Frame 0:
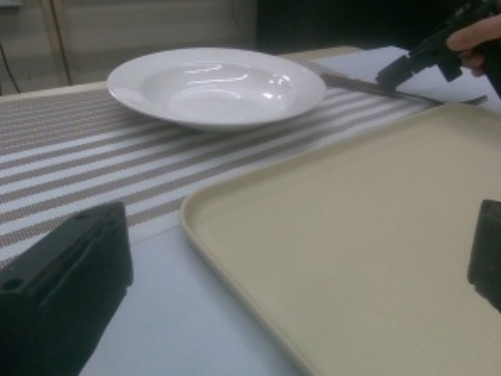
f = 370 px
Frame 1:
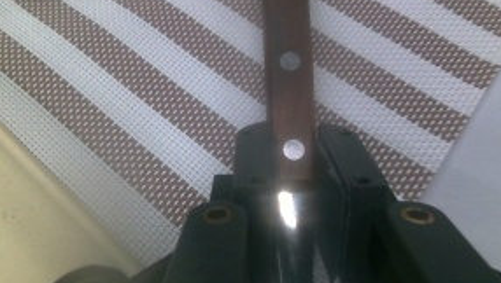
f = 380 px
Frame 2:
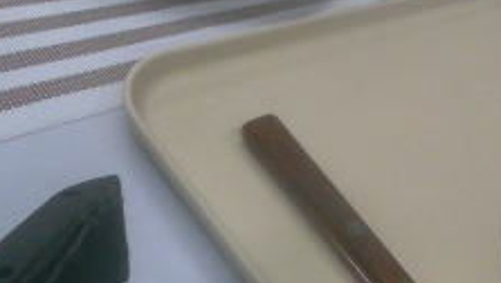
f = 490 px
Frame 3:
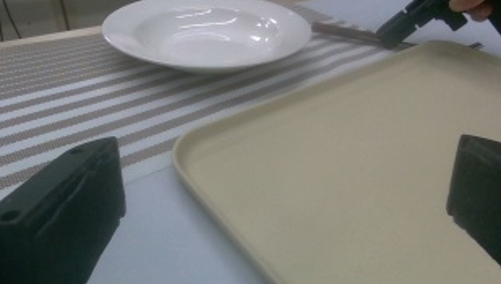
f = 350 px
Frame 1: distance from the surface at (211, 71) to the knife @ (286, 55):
0.040 m
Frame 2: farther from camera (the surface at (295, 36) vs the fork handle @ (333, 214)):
the surface at (295, 36)
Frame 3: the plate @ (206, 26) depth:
0.422 m
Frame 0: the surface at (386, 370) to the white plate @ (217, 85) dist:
0.348 m
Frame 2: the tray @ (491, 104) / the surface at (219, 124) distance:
0.160 m
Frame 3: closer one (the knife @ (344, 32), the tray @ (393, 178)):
the tray
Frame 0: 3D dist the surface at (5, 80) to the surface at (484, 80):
1.421 m
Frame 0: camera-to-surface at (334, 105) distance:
0.422 m
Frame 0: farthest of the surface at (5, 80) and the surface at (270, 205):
the surface at (5, 80)
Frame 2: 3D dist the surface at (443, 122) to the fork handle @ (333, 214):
0.102 m
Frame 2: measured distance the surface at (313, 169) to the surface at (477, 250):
0.075 m
